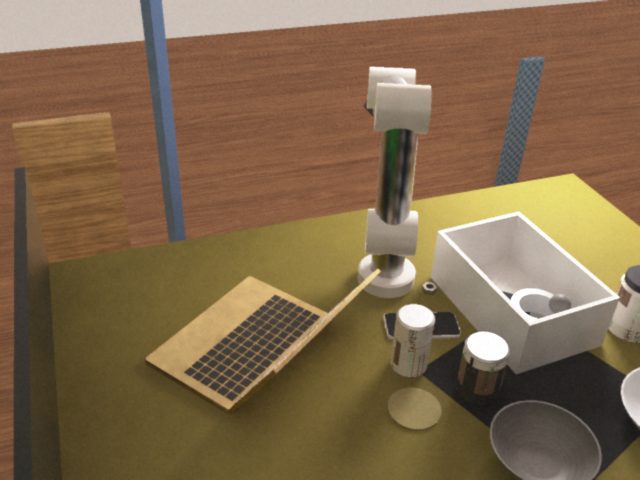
- the coaster @ <414, 409> to the laptop @ <242, 342> dist: 1.1 ft
- depth at the can @ <482, 368>: 3.7 ft
- the bowl @ <544, 443> depth estimate: 3.7 ft
- depth to the laptop @ <242, 342>: 4.2 ft
- sensor-to-coaster @ <414, 409> distance: 3.9 ft
- depth to the spot at pixel <143, 468>: 3.5 ft
